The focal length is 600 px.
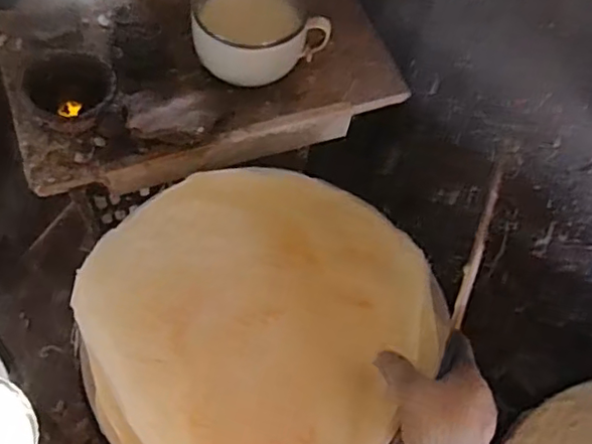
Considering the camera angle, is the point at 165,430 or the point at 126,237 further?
the point at 126,237

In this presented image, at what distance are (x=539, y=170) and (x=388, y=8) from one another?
315 millimetres

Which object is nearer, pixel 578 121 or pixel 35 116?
pixel 35 116

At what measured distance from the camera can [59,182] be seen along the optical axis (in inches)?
28.68

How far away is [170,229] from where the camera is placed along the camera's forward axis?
2.104ft

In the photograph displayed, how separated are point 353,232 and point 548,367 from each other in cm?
48.9

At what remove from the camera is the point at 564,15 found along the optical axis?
0.78 meters

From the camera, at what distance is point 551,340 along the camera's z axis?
37.44 inches

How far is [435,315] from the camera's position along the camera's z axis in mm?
607

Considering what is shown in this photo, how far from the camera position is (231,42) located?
808 mm

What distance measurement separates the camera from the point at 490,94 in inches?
36.00

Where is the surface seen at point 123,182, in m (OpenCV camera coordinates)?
(-0.222, -0.048, 0.756)

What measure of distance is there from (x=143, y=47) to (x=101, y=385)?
18.99 inches

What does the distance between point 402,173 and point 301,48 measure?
361 millimetres

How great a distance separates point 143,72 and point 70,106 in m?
0.12

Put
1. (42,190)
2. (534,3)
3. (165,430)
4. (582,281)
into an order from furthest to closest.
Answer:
(582,281)
(534,3)
(42,190)
(165,430)

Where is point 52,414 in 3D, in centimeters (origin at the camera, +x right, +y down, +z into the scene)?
(-43.4, 34.1, 98.5)

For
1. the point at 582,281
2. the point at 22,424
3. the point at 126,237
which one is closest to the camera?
the point at 22,424

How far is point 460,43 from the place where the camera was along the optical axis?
0.90m

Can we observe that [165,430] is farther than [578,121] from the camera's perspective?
No

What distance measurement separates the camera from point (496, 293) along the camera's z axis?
1001 millimetres

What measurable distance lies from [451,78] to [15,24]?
2.064ft

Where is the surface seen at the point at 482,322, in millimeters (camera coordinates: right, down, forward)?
(300, 170, 1014)
